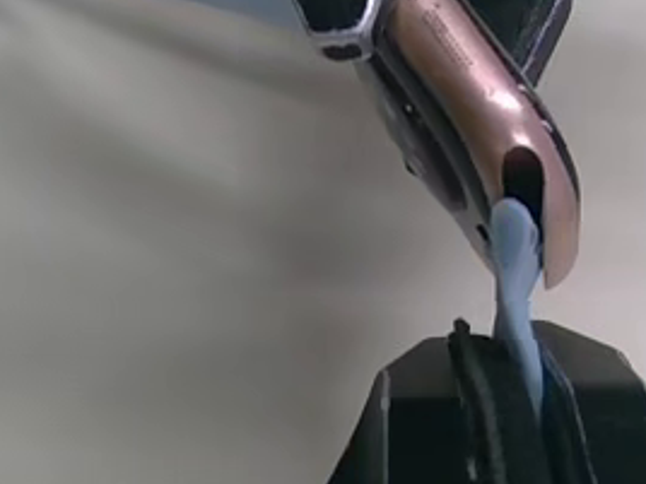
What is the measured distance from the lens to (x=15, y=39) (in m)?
0.145

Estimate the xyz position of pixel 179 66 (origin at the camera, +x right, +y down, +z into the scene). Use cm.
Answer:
(-2.2, -2.7, 15.1)

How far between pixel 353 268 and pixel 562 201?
0.060 m

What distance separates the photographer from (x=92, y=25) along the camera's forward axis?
5.90 inches

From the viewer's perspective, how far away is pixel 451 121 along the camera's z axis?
0.282 feet

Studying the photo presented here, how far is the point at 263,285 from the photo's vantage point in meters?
0.140

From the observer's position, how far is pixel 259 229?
0.471ft

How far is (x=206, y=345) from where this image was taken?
134 mm

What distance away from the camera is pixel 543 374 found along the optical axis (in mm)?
76

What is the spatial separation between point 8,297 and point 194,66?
0.154 ft

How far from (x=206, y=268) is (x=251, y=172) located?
1.8cm

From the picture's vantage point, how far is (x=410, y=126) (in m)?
0.094

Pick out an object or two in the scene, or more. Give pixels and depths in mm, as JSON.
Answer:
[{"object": "strap", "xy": [517, 270], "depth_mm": 81}]

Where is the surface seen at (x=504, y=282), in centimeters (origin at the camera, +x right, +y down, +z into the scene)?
(1.6, 0.4, 8.1)

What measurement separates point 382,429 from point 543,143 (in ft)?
0.100
